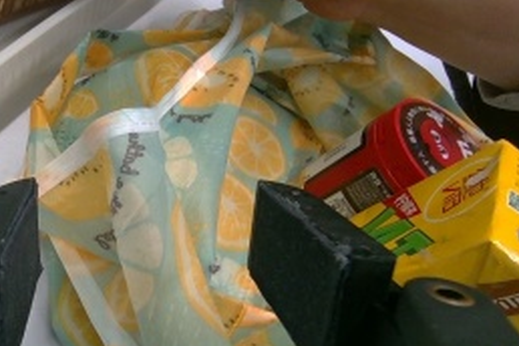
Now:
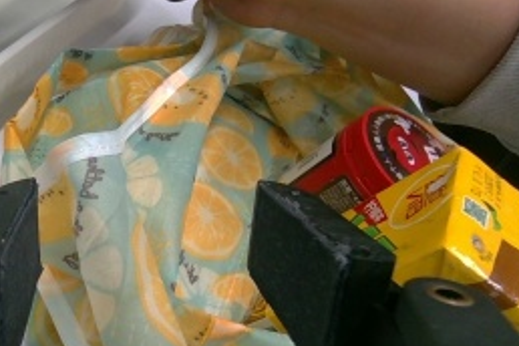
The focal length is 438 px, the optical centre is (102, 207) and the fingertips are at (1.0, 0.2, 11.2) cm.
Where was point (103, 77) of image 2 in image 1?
[129, 60]
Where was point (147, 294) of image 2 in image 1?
[187, 275]
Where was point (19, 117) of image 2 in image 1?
[45, 96]
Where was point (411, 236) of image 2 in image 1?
[450, 229]
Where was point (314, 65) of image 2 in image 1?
[342, 54]
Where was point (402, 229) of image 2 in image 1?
[438, 223]
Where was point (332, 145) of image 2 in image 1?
[362, 137]
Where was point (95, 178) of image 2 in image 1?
[136, 153]
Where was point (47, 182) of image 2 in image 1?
[80, 159]
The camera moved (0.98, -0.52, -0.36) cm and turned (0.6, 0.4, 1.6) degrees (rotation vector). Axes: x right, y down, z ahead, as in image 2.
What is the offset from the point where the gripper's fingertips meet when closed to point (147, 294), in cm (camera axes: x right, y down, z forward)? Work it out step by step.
In image 1: (187, 275)
Lens distortion: small
Without the rotation = (187, 275) rotated by (-0.6, -0.4, -1.6) degrees = (186, 277)
Shift in x = 186 − 147 = 39 px
Pixels from centre = 186 − 102 = 84 px
Depth = (focal length × move right − pixels from centre × move ahead) ÷ shift = (438 × 0.98 − 84 × (-0.36)) ÷ 39 = (429.24 − (-30.24)) ÷ 39 = 459.48 ÷ 39 = 11.8 cm
Right of the camera = (x − centre x) × depth ÷ focal length = (147 − 102) × 11.8 ÷ 438 = 1.2 cm
Down from the camera = (y − centre y) × depth ÷ focal length = (294 − 207) × 11.8 ÷ 438 = 2.3 cm
Offset = (right, down, depth) − fingertips = (1.2, 2.3, 11.8) − (1.0, 0.2, 11.2) = (0.2, 2.1, 0.6) cm
Between the fingers? no
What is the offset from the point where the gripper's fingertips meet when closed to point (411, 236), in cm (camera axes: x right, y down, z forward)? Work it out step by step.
In image 1: (450, 229)
Lens distortion: small
Without the rotation = (450, 229) rotated by (-0.6, -0.4, -1.6) degrees = (446, 224)
Shift in x = 446 − 411 = 35 px
Pixels from centre = 446 − 102 = 344 px
Depth = (focal length × move right − pixels from centre × move ahead) ÷ shift = (438 × 0.98 − 344 × (-0.36)) ÷ 35 = (429.24 − (-123.84)) ÷ 35 = 553.08 ÷ 35 = 15.8 cm
Right of the camera ≈ 11.3 cm
Down from the camera ≈ 1.1 cm
Offset = (right, down, depth) − fingertips = (11.3, 1.1, 15.8) − (1.0, 0.2, 11.2) = (10.3, 0.9, 4.6) cm
Between the fingers? no
